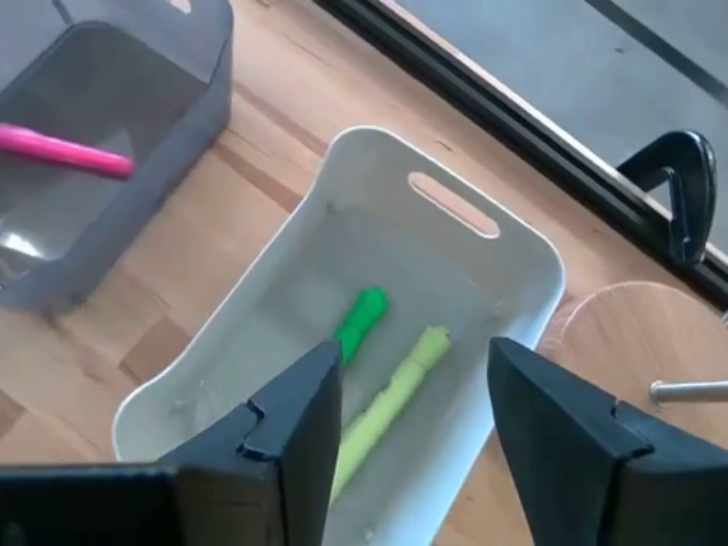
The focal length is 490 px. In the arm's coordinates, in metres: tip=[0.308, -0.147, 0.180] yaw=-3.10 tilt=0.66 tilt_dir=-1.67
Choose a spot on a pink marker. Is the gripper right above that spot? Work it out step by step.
Pink marker: pixel (49, 147)
Going straight down, the gripper lands at: (358, 398)
Gap right in the picture ≈ -0.185 m
Gap up in the picture ≈ 0.140 m
Picture right, in the arm's axes = (cos(yaw), sin(yaw)) = (cos(-3.10), sin(-3.10)) = (-0.999, -0.042)
Picture up, in the arm's axes = (-sin(yaw), cos(yaw)) = (0.042, -0.999)
Move = gap right · picture right + gap up · picture up = -0.185 · (-0.999, -0.042) + 0.140 · (0.042, -0.999) = (0.191, -0.132) m
New position = tip + move = (0.308, -0.147) + (0.191, -0.132) = (0.499, -0.279) m
Distance to move = √(0.191² + (-0.132)²) = 0.232 m
Lined up (within 0.02 m)? 0.232 ≥ 0.02, so no
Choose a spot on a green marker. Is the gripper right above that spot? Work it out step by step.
Green marker: pixel (364, 322)
Going straight down, the gripper lands at: (358, 398)
Gap right in the picture ≈ 0.003 m
Gap up in the picture ≈ 0.043 m
Picture right, in the arm's axes = (cos(yaw), sin(yaw)) = (cos(-3.10), sin(-3.10)) = (-0.999, -0.042)
Picture up, in the arm's axes = (-sin(yaw), cos(yaw)) = (0.042, -0.999)
Move = gap right · picture right + gap up · picture up = 0.003 · (-0.999, -0.042) + 0.043 · (0.042, -0.999) = (-0.001, -0.043) m
New position = tip + move = (0.308, -0.147) + (-0.001, -0.043) = (0.307, -0.190) m
Distance to move = √((-0.001)² + (-0.043)²) = 0.043 m
Lined up (within 0.02 m)? 0.043 ≥ 0.02, so no
